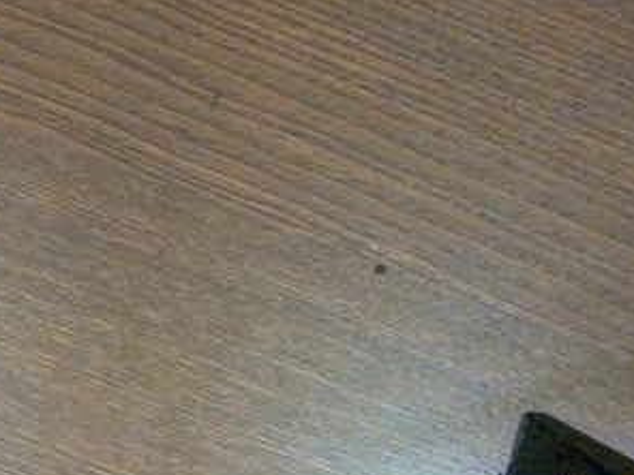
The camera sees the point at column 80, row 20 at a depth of 20.2 cm.
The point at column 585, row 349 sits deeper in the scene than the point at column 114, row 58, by 4.2 cm.
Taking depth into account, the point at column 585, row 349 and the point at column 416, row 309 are 5.7 cm apart.
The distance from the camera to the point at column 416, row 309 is 23.8 cm.
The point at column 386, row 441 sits 24.8 cm from the camera.
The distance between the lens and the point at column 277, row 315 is 23.3 cm.
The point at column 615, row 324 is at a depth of 24.7 cm.
